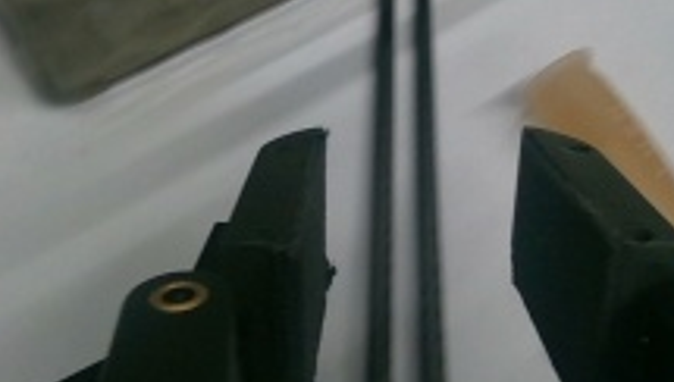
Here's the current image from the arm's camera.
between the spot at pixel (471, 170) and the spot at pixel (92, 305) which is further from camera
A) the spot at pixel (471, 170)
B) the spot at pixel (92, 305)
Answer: A) the spot at pixel (471, 170)
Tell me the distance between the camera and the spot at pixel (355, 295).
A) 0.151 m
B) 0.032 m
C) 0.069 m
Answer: A) 0.151 m
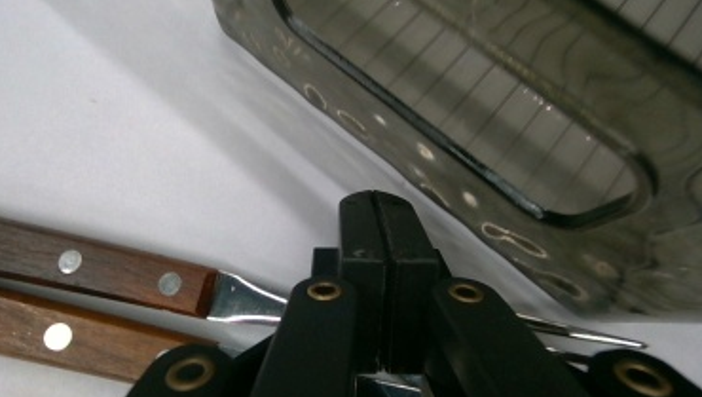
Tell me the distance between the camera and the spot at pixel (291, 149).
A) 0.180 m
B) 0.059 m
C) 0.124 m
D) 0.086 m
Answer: C) 0.124 m
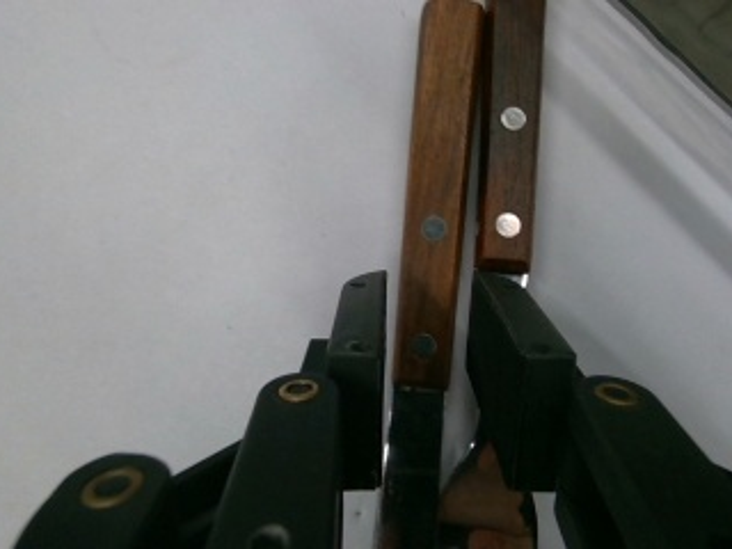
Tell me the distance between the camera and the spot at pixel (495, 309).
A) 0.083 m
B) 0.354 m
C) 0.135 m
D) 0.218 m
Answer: A) 0.083 m
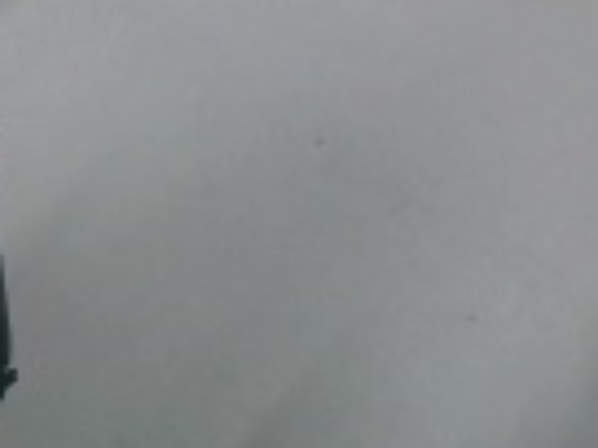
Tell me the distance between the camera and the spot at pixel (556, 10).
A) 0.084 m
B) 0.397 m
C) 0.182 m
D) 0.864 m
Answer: C) 0.182 m
